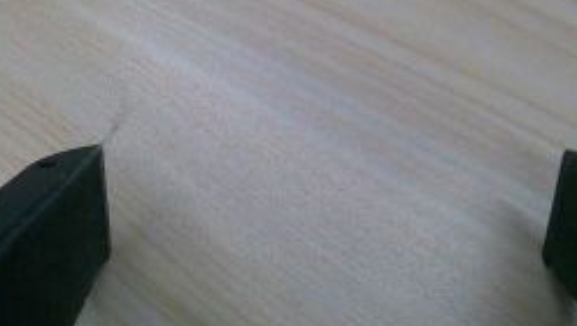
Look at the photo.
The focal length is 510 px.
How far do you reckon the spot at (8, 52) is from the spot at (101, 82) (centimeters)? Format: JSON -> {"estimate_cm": 2.6}
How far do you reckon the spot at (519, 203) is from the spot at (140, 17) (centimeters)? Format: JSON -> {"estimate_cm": 9.9}
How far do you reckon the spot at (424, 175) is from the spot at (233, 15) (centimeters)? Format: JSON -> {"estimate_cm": 6.2}
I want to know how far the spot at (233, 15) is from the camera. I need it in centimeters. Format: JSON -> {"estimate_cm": 12.7}
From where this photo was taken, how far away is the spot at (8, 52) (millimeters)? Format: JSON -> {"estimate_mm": 121}
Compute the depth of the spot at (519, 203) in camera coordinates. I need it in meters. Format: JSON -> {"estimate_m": 0.108}
